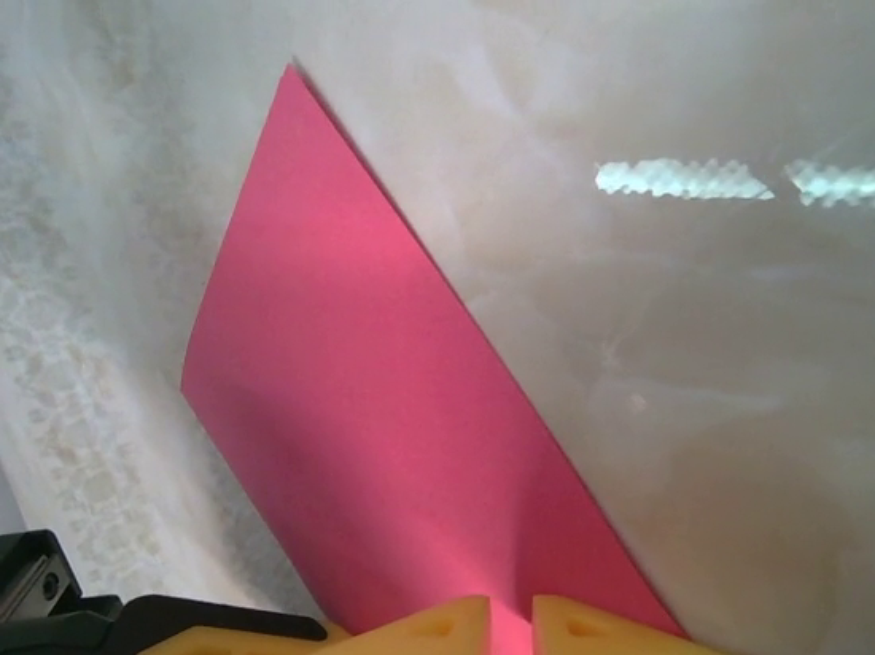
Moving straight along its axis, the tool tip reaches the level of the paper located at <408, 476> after 0.020 metres.
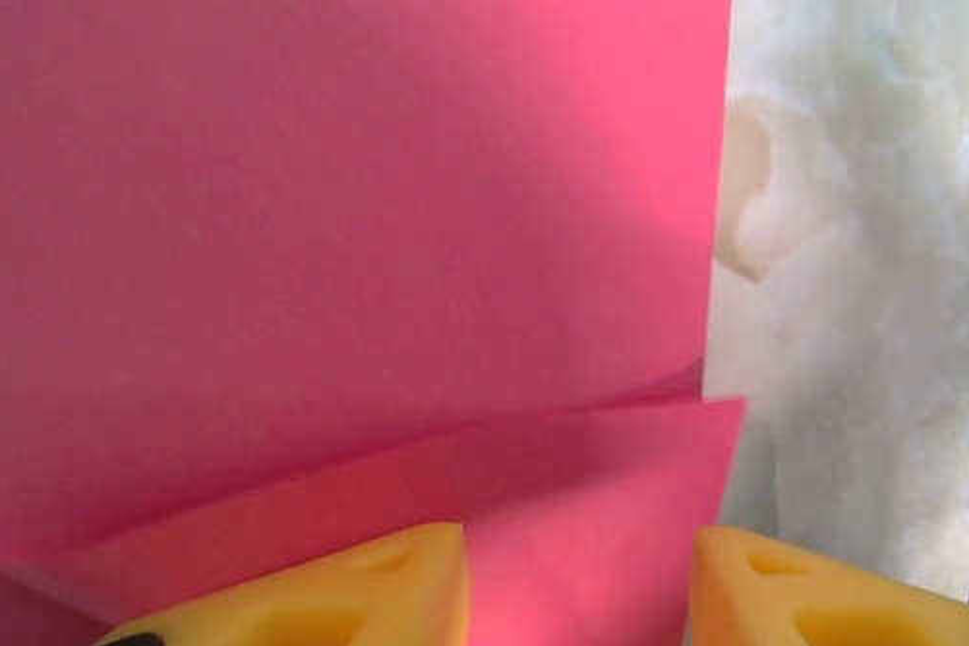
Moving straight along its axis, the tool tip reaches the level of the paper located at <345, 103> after 0.007 metres.
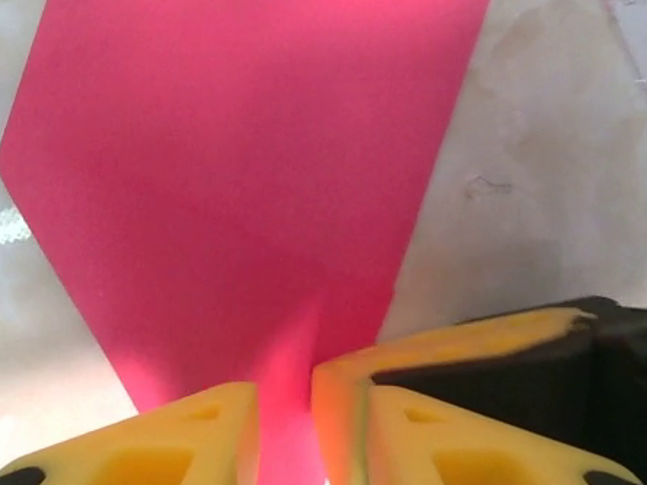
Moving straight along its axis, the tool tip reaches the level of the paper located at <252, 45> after 0.067 metres.
